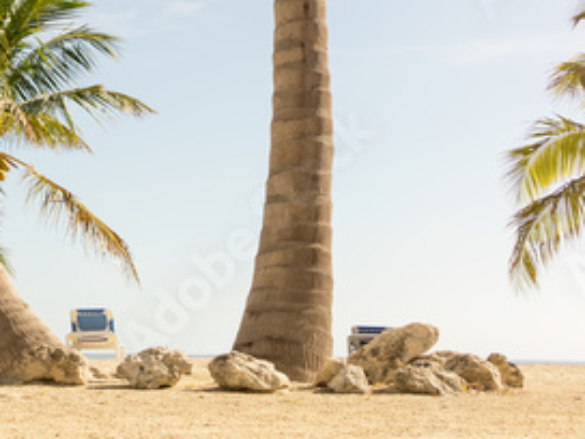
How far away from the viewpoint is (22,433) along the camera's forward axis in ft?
19.5

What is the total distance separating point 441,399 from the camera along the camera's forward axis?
8.89 m

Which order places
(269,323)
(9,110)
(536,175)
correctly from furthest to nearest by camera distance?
(536,175) → (9,110) → (269,323)

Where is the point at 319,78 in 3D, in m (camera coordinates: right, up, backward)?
(0.20, 1.15, -10.31)

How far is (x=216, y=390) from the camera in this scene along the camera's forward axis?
914 cm

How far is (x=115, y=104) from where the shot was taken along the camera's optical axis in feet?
51.3

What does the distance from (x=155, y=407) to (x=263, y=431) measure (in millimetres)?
1506

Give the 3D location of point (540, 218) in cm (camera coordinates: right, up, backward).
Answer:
(332, 2, -1761)

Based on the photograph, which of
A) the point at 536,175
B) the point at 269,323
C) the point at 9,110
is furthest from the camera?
the point at 536,175

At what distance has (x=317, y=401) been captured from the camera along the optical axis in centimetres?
831

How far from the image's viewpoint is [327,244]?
10.3 meters

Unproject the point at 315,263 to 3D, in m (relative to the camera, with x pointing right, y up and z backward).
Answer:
(0.16, -0.35, -10.13)

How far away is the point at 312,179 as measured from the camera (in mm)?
10216

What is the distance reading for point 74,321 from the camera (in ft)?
51.5

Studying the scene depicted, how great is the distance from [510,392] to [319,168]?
7.51 feet

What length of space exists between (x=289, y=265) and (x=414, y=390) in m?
1.45

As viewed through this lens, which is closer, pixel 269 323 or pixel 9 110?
pixel 269 323

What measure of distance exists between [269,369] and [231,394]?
60 centimetres

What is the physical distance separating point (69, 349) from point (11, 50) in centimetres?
779

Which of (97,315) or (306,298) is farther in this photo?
(97,315)

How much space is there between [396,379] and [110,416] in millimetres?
3157

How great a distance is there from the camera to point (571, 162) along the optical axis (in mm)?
17742
